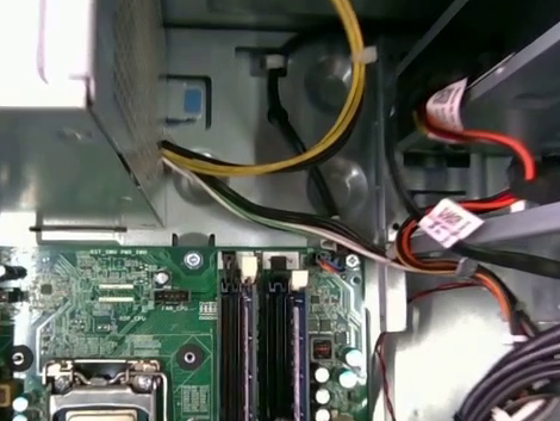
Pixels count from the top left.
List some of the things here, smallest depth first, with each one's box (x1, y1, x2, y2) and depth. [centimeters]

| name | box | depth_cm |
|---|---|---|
| red cable | [421, 111, 536, 181] | 14.6 |
| red cable | [459, 193, 519, 211] | 15.5 |
| black cable bundle | [200, 175, 385, 255] | 21.4 |

